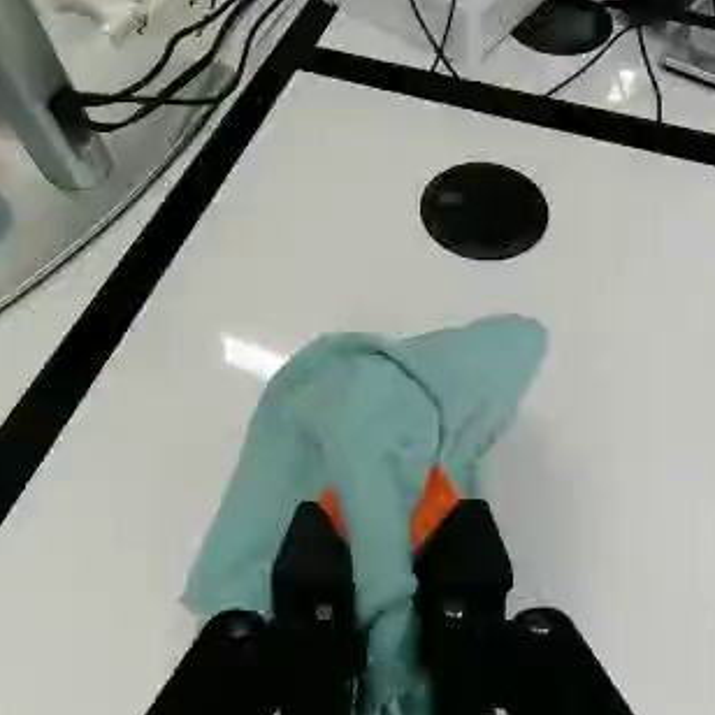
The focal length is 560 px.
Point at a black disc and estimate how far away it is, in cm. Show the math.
Position in the image: (486, 212)
Edge pixels: (421, 211), (546, 211)
Size in pixels = 546 − 421 = 125 px
True size ≈ 8.8 cm
Depth = focal length × true size / size in pixels = 560 × 8.8 / 125 = 39.4 cm
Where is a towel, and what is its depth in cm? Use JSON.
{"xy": [365, 416], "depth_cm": 14.7}
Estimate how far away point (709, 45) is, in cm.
44.1
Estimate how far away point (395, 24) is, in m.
0.458
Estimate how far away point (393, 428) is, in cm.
14.6
